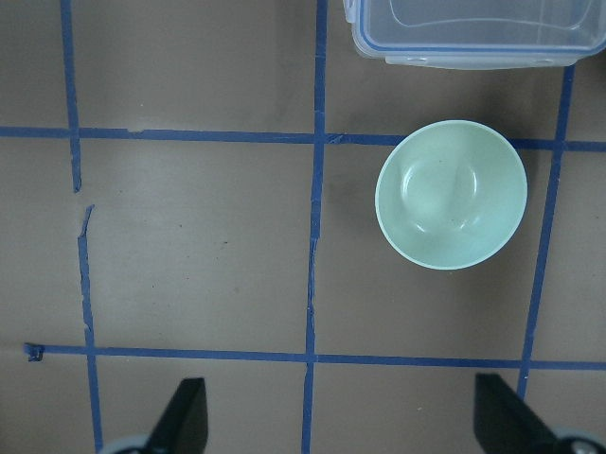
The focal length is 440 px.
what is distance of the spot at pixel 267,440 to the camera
~51.2 cm
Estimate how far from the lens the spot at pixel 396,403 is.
~49.9 cm
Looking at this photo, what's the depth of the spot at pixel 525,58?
~34.6 cm
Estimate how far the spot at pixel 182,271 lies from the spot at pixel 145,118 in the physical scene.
~16.1 cm
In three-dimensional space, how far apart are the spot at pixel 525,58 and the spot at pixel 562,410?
~39.5 cm
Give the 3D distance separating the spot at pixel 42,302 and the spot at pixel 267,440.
~29.6 cm
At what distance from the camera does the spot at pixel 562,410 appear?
~49.9 cm
